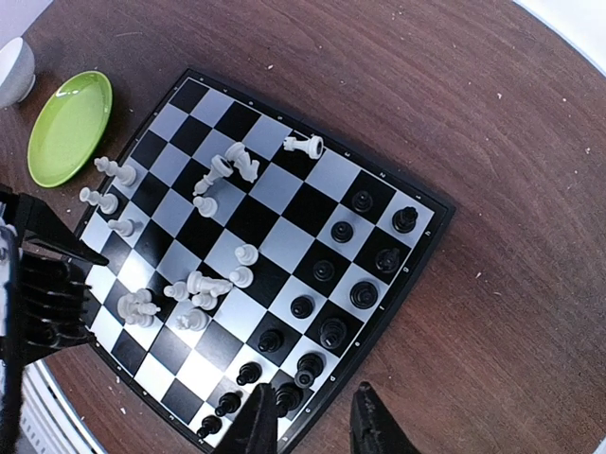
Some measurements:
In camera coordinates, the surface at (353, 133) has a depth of 26 cm.
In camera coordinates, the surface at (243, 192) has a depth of 25 cm.
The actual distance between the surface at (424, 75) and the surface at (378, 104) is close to 6 cm.
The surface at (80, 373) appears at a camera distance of 25 cm.
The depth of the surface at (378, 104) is 27 cm.
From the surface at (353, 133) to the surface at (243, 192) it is 10 cm.
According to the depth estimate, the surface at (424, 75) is 27 cm from the camera.
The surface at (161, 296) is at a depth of 24 cm.
